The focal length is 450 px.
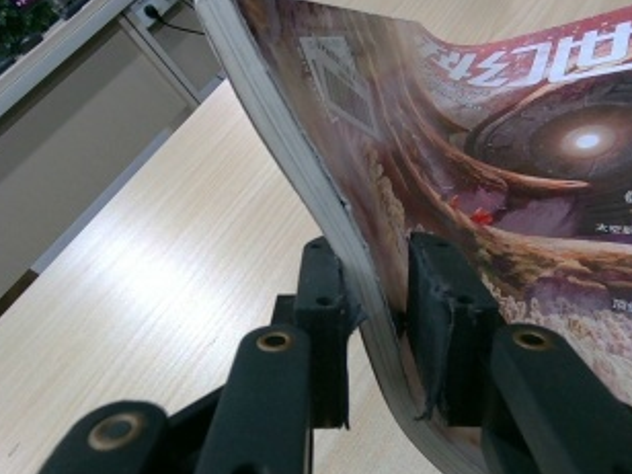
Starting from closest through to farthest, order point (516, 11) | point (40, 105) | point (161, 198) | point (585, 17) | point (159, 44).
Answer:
point (585, 17) < point (516, 11) < point (161, 198) < point (40, 105) < point (159, 44)

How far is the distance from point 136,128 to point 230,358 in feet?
5.50

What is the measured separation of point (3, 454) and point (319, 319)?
0.33 metres

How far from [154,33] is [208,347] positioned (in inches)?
66.34

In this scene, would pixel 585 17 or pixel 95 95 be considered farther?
pixel 95 95

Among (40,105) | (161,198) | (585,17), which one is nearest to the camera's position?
(585,17)

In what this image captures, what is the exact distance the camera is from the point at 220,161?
0.40m

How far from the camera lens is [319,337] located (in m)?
0.07

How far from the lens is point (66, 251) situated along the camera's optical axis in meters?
0.46

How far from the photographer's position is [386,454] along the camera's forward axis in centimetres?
16.0

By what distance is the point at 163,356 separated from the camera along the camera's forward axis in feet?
0.88

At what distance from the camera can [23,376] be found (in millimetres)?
345

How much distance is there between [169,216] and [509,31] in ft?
0.97

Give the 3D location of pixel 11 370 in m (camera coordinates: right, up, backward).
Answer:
(-0.240, -0.105, -0.362)

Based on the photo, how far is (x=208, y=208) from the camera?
355 mm

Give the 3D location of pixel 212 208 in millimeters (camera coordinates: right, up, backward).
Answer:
(-80, 22, -352)

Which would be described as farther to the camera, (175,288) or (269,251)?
(175,288)

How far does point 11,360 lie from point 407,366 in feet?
1.30

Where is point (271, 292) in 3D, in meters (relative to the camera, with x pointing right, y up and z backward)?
(-0.024, -0.031, -0.250)

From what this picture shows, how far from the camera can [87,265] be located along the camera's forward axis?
1.348ft

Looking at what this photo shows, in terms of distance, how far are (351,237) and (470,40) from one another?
0.28 m

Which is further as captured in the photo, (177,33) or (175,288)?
(177,33)

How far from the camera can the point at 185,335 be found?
26.9 cm
